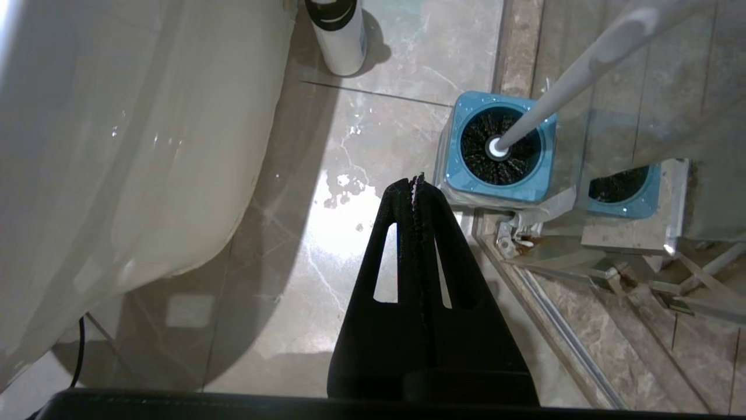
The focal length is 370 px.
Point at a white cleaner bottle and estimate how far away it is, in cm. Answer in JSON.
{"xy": [338, 24], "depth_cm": 44.0}
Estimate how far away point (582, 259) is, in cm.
32.4
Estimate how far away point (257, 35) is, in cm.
46.5
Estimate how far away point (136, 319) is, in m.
0.558
